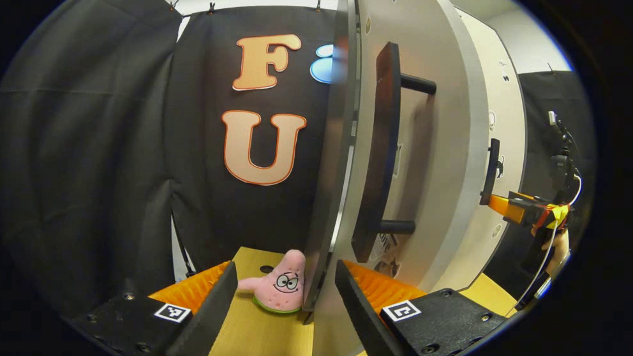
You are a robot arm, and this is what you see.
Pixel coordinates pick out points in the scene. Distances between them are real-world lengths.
Q: Estimate the distance that separates the point at 244,243 and the point at 208,184.
A: Just about 343 mm.
Q: Verify: the point at 249,272 has smaller depth from the camera than the point at 244,243. Return a boolean.
A: true
Q: How far is the point at 284,183 from me, looking through this camera?
A: That's 782 mm.
Q: For this image, determine the depth of the point at 323,272.
A: 356 mm or so.
Q: Camera distance of the point at 356,25?
A: The depth is 278 mm.
Q: Work out how far the point at 184,300 is from the camera's viewpoint.
A: Maybe 75 mm.
Q: How far from the point at 249,272 is the point at 184,300?
A: I get 722 mm.
Q: What's the range from the camera to the point at 208,184?
A: Depth: 771 mm.
